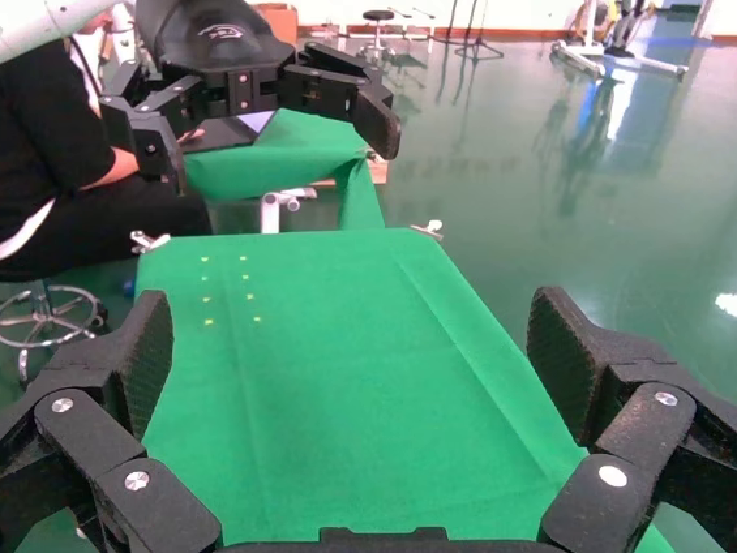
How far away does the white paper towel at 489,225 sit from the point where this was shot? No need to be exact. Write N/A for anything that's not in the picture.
N/A
